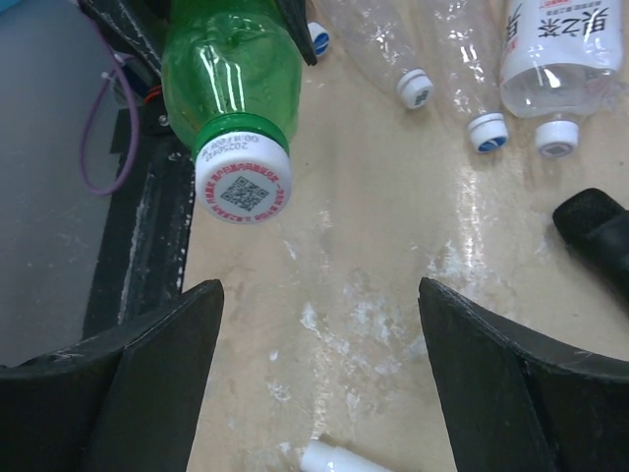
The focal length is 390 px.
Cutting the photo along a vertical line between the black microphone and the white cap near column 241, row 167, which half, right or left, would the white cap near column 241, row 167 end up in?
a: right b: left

b

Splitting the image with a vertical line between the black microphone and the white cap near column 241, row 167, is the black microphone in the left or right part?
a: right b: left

a

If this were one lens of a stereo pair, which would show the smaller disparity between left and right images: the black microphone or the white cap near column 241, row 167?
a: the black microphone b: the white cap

a

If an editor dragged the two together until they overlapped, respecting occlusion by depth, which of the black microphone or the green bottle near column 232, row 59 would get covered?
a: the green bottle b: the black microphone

b

